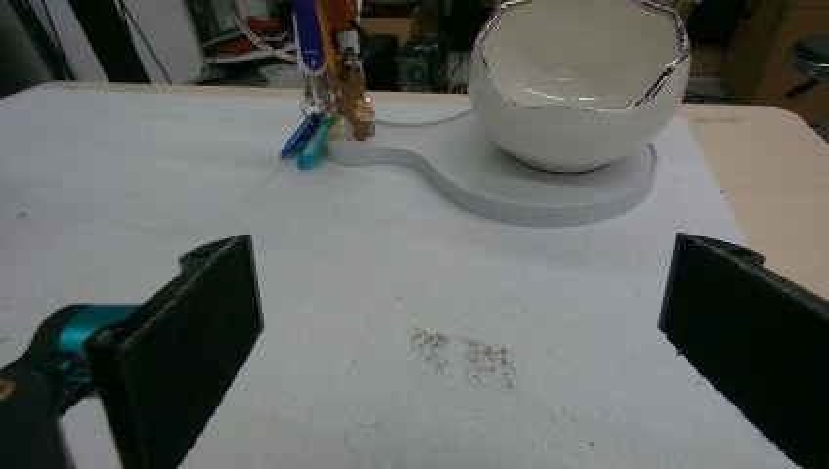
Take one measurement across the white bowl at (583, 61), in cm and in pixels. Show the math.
Real span: about 12.4 cm
Opposite edges: (470, 85), (685, 85)
Span in pixels = 685 - 470 = 215 px
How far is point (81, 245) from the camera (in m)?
0.28
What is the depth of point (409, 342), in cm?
20.4
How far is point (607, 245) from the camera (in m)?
0.25
